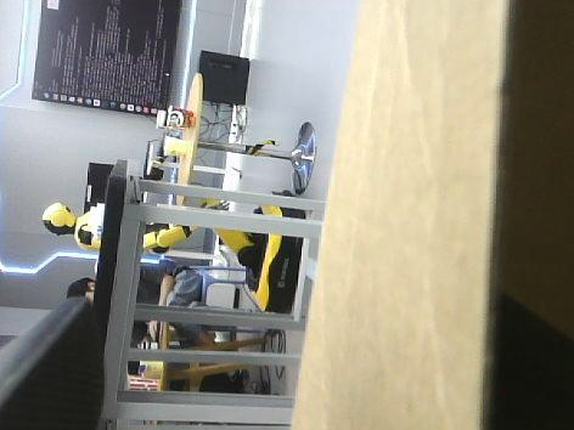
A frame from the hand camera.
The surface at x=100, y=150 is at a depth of 647.6 centimetres.
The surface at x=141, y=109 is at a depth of 652.2 centimetres.
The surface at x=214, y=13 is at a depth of 657.1 centimetres.
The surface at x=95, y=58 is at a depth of 634.6 centimetres.
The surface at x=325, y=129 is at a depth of 424.3 centimetres.
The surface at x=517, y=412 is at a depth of 9.6 centimetres.
